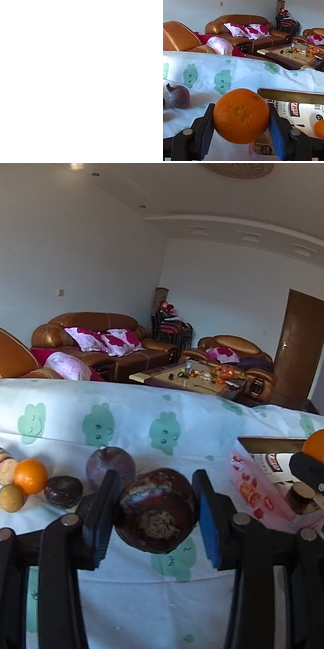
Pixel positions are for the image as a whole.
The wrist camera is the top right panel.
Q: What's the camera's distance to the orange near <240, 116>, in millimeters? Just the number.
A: 91
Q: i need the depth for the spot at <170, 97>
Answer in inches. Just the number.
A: 8.7
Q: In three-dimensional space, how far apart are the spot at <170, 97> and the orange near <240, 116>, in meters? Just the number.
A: 0.190
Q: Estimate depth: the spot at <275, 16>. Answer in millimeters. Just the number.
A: 4011
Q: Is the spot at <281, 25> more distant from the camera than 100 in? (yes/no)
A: Yes.
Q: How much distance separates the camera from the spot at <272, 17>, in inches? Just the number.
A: 155.0
